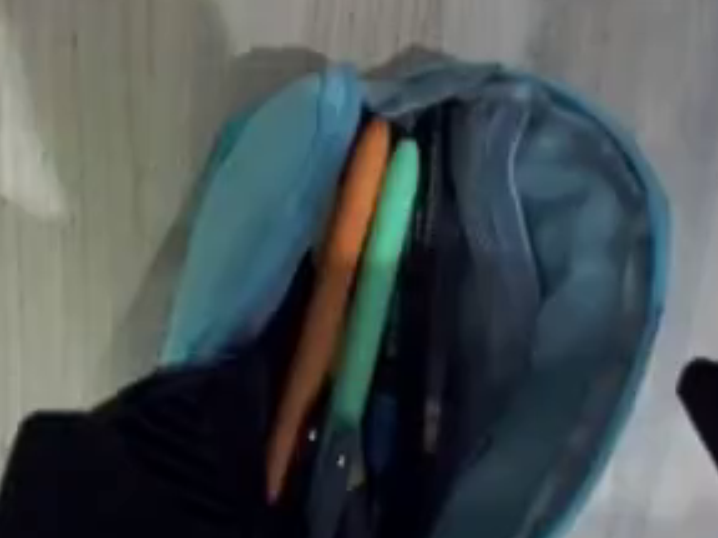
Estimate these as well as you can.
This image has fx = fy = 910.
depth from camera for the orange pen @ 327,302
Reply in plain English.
The range from the camera to the orange pen @ 327,302 is 10.0 in.
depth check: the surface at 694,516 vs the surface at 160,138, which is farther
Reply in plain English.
Between the surface at 694,516 and the surface at 160,138, the greater distance from the camera belongs to the surface at 694,516.
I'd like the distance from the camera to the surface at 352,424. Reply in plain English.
Looking through the camera, the surface at 352,424 is about 10.1 in away.
